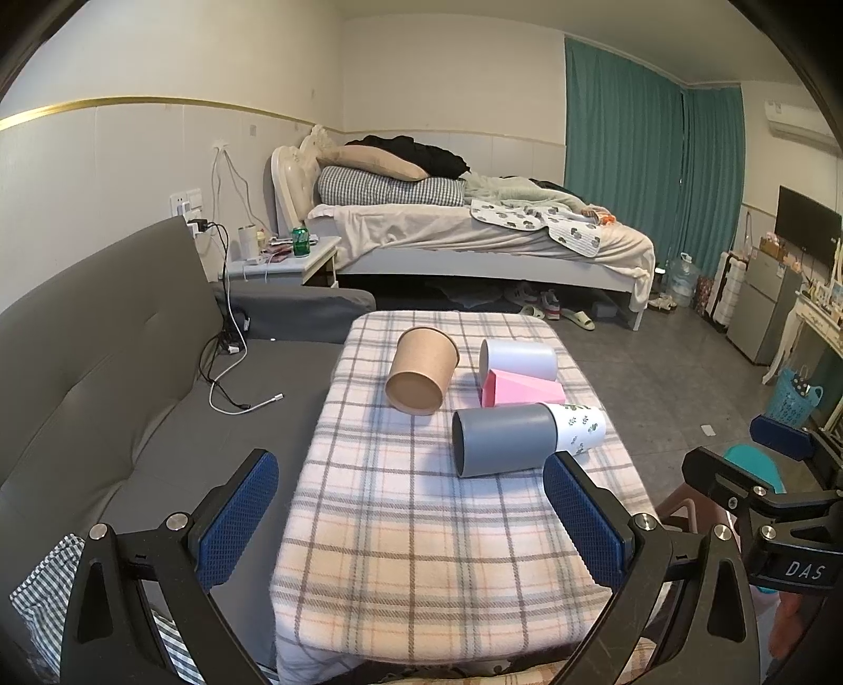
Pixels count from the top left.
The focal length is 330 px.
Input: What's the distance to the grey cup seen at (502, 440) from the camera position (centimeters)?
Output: Looks like 29.7 centimeters.
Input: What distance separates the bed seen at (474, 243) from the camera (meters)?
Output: Roughly 1.521 meters.
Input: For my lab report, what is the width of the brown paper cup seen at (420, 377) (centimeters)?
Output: Somewhere near 7.4 centimeters.
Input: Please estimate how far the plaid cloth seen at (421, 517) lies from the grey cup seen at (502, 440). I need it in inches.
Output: They're about 4.3 inches apart.
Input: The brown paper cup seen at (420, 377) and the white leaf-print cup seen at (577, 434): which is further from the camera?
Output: I'd go with the brown paper cup.
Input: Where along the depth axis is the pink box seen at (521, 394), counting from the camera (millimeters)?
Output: It's roughly 360 millimeters from the lens.
